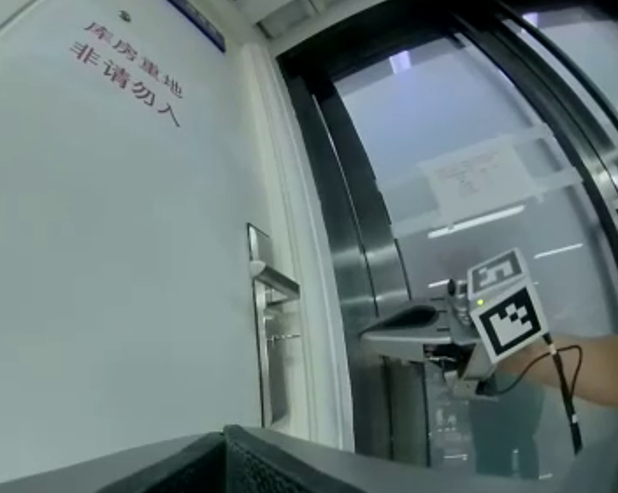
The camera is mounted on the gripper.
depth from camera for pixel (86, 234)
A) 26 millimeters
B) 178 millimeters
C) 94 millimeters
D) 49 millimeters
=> B) 178 millimeters
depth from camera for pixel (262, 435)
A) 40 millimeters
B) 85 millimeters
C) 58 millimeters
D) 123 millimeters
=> B) 85 millimeters
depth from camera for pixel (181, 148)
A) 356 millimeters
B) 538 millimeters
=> A) 356 millimeters
